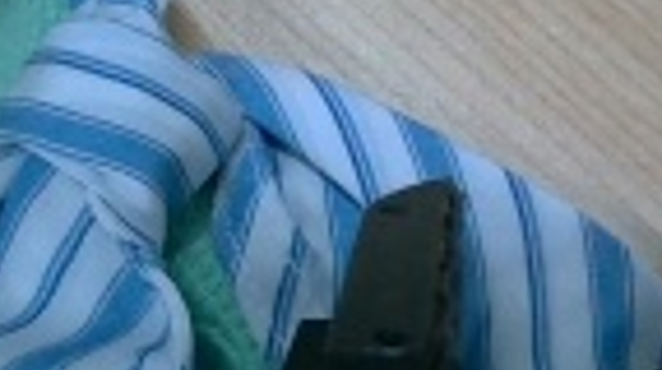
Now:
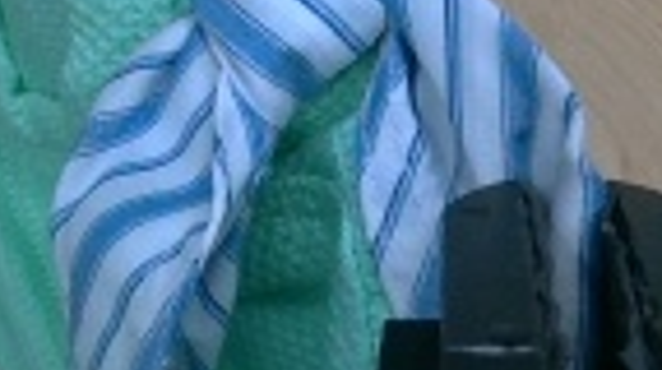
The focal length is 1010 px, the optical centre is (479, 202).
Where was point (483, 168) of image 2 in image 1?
moved
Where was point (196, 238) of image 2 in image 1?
moved
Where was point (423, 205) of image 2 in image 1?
moved
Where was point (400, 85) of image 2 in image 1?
moved
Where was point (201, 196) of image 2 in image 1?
moved
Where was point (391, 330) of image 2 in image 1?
on the gripper
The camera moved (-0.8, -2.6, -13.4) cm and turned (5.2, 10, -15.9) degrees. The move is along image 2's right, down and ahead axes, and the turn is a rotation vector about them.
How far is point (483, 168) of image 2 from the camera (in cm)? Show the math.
In image 1: it moved, so can't triangulate
Estimated depth ≈ 9.2 cm
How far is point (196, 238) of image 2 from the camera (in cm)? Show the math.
In image 1: it moved, so can't triangulate
Estimated depth ≈ 9.1 cm
